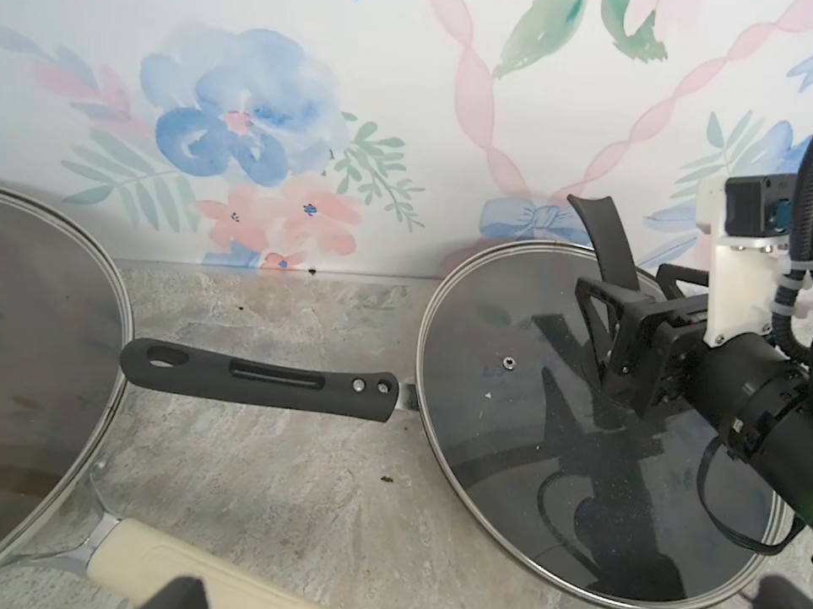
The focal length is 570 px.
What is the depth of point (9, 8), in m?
0.382
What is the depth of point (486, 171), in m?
0.552
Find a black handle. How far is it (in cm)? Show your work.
Pixel: (169, 367)
Opposite edges: (120, 360), (396, 400)
Span in pixels = √((396 - 120)² + (400 - 360)²) = 279 px
True span ≈ 16.7 cm
Depth = focal length × true span / span in pixels = 570 × 16.7 / 279 = 34.1 cm
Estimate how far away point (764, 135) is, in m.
0.585
